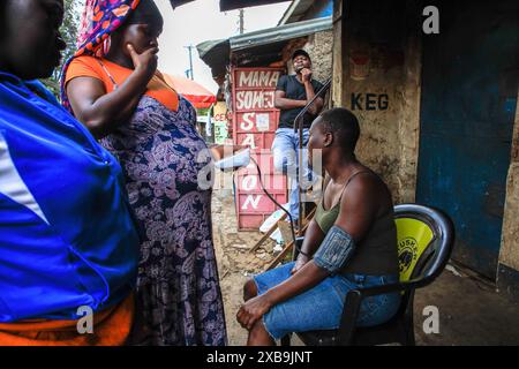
### Depth of the yellow plastic chair from the viewer? Roughly is fine.
~1.8 meters

### I need to know which is nearer the camera, point (8, 9) or the patterned purple dress.
point (8, 9)

### What's the spatial distance between the patterned purple dress at (171, 225) and the yellow plastic chair at (415, 273)? Roughly is fine.
~0.9 meters

